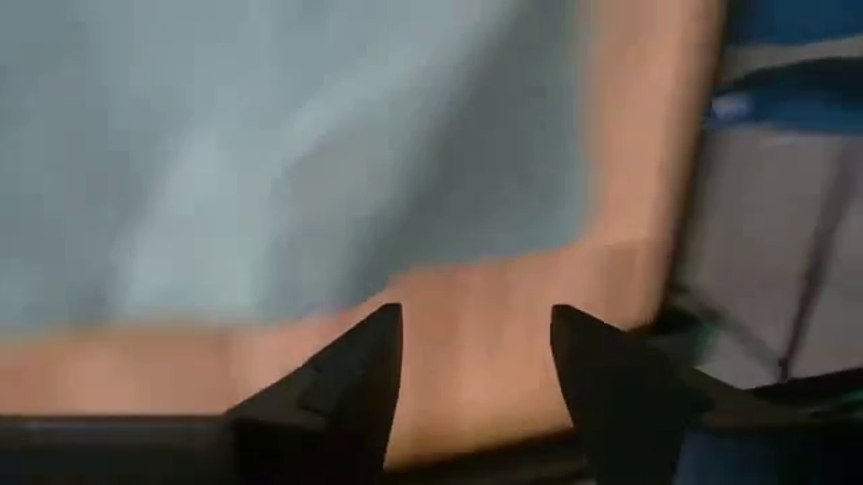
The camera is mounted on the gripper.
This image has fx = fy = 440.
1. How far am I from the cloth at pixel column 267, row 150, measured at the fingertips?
88 millimetres
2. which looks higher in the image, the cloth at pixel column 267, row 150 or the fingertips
the cloth at pixel column 267, row 150
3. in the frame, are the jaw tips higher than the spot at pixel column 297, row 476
yes
